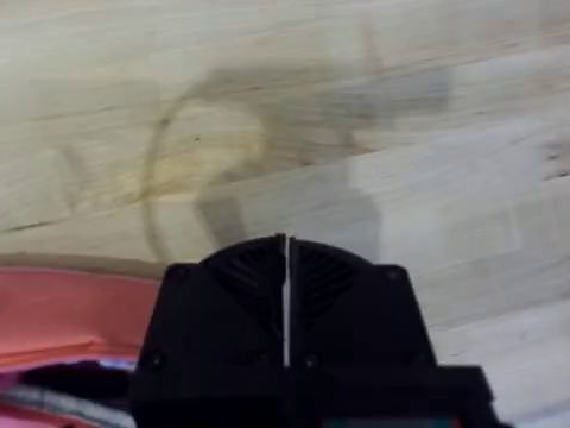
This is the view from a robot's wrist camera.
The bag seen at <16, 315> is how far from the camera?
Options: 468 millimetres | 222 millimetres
222 millimetres
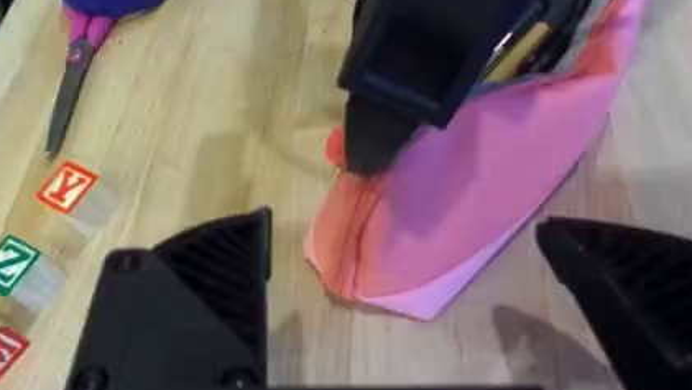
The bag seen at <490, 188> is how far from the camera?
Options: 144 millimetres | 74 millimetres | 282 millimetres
282 millimetres
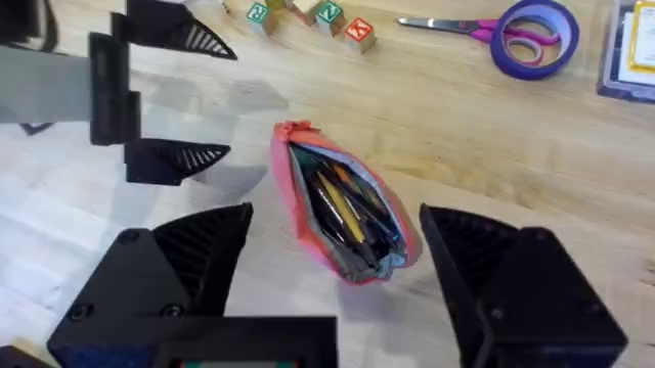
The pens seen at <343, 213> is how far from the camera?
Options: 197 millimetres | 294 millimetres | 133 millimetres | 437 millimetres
437 millimetres
